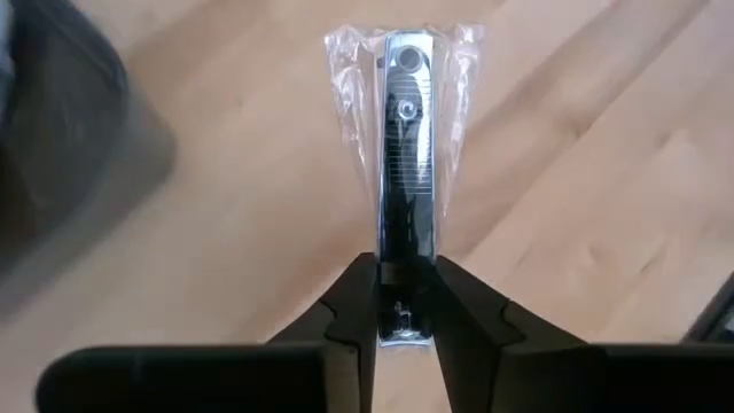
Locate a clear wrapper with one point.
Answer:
[408,149]

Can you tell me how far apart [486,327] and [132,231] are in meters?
0.17

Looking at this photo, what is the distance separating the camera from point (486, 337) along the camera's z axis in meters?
0.06

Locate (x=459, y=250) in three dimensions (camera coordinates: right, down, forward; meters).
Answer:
(0.049, 0.022, 0.205)

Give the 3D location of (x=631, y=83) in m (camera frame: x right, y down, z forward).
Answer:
(0.167, -0.081, 0.234)

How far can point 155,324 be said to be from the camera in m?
0.17

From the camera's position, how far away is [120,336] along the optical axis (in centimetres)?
16.7

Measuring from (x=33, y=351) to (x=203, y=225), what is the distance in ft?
0.29

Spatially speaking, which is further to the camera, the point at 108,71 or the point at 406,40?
the point at 108,71

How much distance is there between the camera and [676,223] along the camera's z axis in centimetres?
24.3

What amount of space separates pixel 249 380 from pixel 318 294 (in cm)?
15.5

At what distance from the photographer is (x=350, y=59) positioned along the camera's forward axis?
0.11 metres

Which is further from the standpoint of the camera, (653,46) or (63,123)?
(653,46)

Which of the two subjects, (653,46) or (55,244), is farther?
(653,46)

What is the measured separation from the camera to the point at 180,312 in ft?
0.56

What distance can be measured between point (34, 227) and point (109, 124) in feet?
0.18

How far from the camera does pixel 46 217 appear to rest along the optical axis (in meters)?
0.16

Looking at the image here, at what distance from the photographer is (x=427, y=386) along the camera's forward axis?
20.1 centimetres
